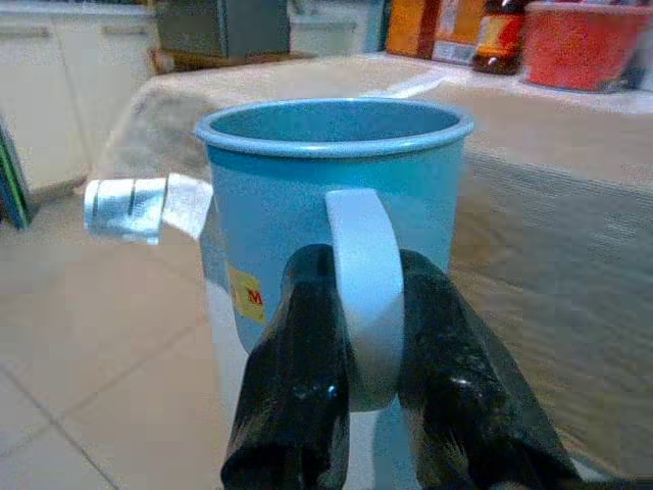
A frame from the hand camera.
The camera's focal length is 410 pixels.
- Estimate the real-world distance between the spot at pixel 235,112 and the spot at pixel 576,320. Use centimeters.
- 23.4 centimeters
- Is it the spot at pixel 580,200 or the spot at pixel 94,439 that's farther from the camera?
- The spot at pixel 94,439
- Looking at this photo, what's the depth of the spot at pixel 235,112 (centimeters)?
- 15.4 centimeters
- nearer the camera? the spot at pixel 165,168 or the spot at pixel 576,320
- The spot at pixel 576,320
- Judge whether the spot at pixel 450,88 lies more than 19 centimeters away from the camera.
- Yes
- Depth of the spot at pixel 144,153 from the viewer (centimeters)?
- 42.1 centimeters
- Find the distance between the spot at pixel 450,88 and the spot at pixel 94,439. Use centimeters.
- 98.4 centimeters
